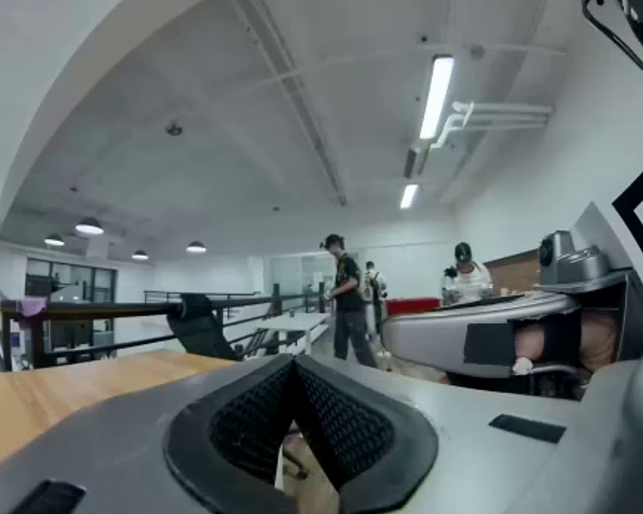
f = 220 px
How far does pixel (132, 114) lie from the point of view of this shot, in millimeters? ~2030 mm.
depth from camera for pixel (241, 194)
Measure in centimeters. ~476.2 cm.
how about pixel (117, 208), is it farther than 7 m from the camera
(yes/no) No.
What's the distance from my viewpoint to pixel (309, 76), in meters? ~2.064 m.
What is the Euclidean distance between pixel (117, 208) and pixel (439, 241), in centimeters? ~833.0 cm.
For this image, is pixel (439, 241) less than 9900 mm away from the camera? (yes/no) Yes.
